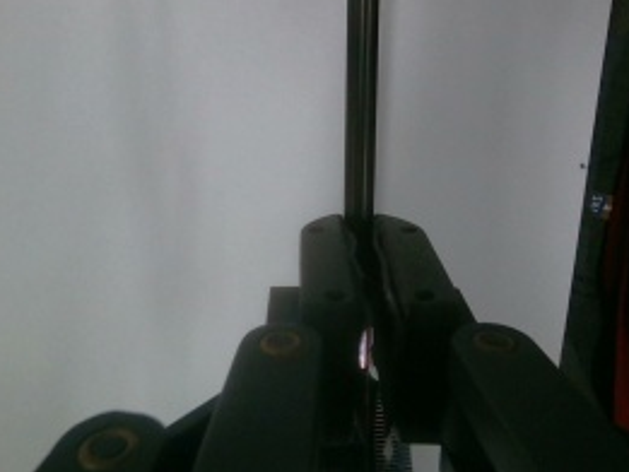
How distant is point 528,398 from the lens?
0.202 ft

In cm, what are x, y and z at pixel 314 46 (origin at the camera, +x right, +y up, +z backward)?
(0.0, 6.6, -18.2)

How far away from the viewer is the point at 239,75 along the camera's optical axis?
0.586ft

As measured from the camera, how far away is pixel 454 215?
7.43 inches

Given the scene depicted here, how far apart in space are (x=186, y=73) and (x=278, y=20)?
3.7 centimetres

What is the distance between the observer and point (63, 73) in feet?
0.563

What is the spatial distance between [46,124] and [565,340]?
0.827 feet

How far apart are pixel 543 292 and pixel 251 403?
0.160 m

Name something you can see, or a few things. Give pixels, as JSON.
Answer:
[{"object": "rod", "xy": [360, 83]}]

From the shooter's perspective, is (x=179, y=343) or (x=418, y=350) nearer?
(x=418, y=350)

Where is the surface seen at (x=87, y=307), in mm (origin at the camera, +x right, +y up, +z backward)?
(-76, -24, -174)

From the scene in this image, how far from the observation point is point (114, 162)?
174 mm

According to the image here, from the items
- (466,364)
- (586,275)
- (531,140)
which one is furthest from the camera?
(586,275)

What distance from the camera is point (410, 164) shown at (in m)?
0.187

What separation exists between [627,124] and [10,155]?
0.935 ft

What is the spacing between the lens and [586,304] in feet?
0.873

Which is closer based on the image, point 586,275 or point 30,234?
point 30,234

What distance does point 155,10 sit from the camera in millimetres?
175
